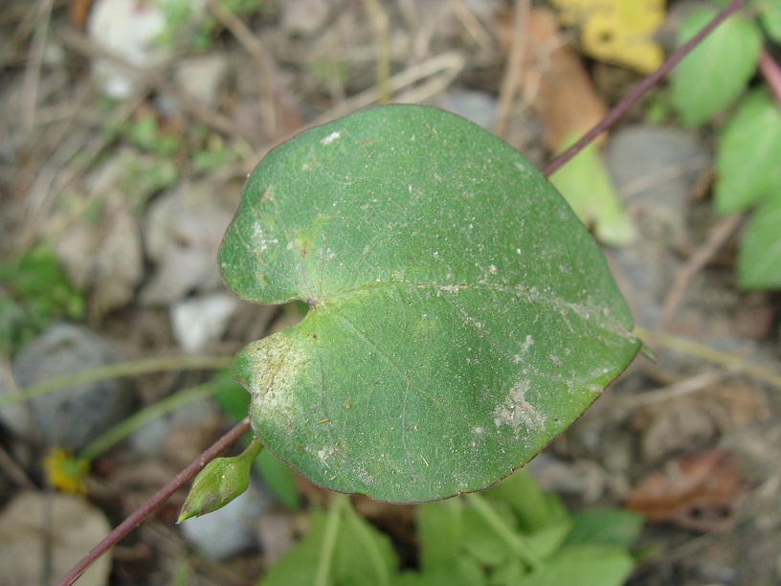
Question: Now find how far the dry brown leaf at 691,492 is from the thin branch at 697,265. Say it as you would aloud.
Answer: six centimetres

Question: Tell me how far into the scene the dry brown leaf at 691,492 sits, measured from the camera. Say it as you would aloud.
Answer: twenty-one centimetres

Question: How far is the large green leaf at 417,306 from me, looking through this camera? Say it as you would aloud.
Answer: thirteen centimetres

Question: Assess if the small green bud at 219,483 is at a larger distance from the camera than the thin branch at 697,265. True or false?
Answer: false

